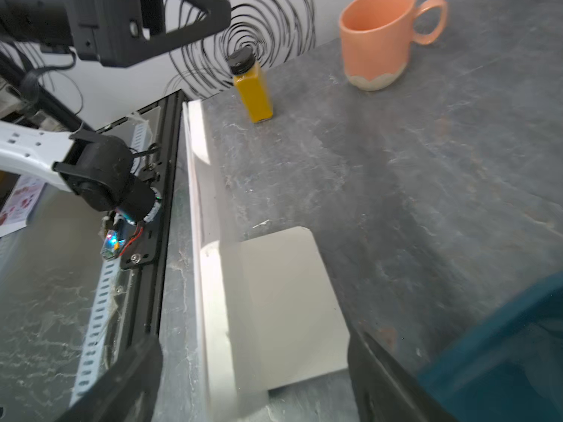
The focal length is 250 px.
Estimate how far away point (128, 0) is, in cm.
14.8
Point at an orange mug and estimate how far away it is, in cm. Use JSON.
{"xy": [377, 18], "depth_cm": 36.5}
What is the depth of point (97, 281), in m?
0.414
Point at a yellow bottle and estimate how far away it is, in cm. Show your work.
Position in the image: (250, 82)
Opposite edges: (237, 88), (264, 80)
Size in pixels = sqrt((264 - 237)^2 + (88 - 80)^2) = 28 px
Physical size ≈ 4.5 cm
Distance from the camera = focal length * physical size / size in pixels = 250 * 4.5 / 28 = 40.2 cm
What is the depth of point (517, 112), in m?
0.291
